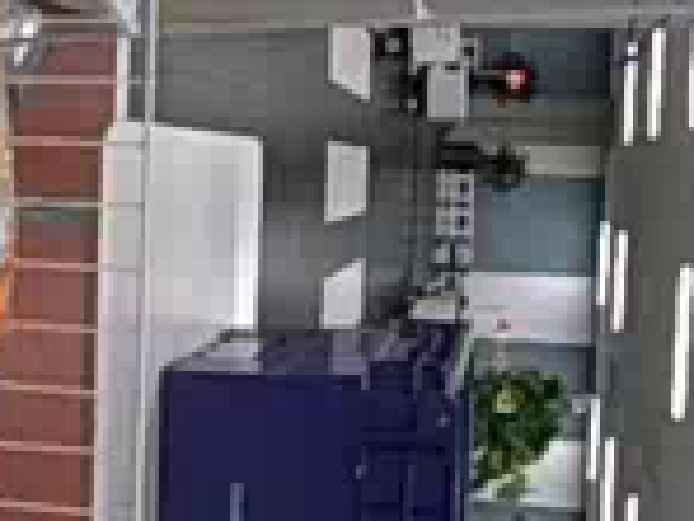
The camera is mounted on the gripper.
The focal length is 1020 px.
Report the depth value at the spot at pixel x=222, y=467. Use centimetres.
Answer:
108.8 centimetres.
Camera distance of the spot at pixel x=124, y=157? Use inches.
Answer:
39.2 inches.
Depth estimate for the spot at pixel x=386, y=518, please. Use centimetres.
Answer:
106.2 centimetres.
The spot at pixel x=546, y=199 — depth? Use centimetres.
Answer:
895.7 centimetres.
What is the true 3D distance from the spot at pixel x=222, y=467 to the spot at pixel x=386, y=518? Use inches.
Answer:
7.1 inches.
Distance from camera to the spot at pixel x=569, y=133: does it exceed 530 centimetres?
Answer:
Yes.
